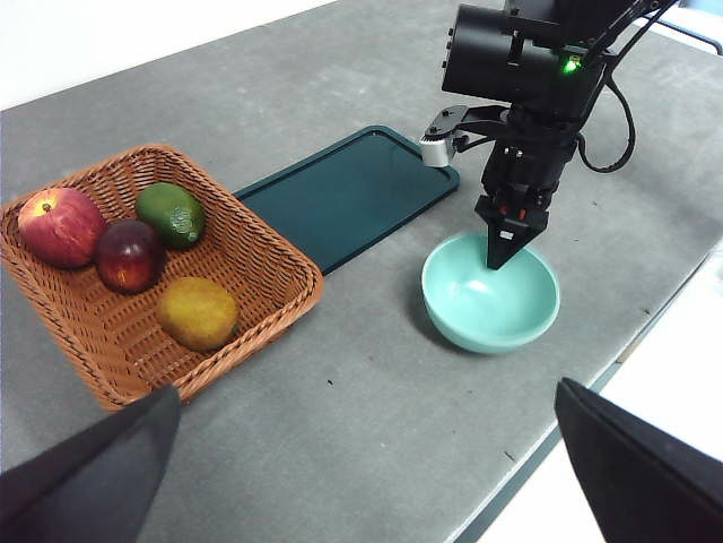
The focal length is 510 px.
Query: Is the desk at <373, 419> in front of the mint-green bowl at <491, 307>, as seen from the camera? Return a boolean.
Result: true
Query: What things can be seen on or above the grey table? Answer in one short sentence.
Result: There is a brown woven basket of fruit, a dark green tray, a mint-green bowl and a black robot arm.
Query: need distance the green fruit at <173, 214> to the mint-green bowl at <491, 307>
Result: 32.1 cm
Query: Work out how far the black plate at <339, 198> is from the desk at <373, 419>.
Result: 27.8 cm
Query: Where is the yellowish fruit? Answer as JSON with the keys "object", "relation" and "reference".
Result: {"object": "yellowish fruit", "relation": "in", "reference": "brown woven basket"}
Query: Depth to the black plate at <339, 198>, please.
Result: 60.4 cm
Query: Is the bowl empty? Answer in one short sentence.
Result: Yes, the bowl is empty.
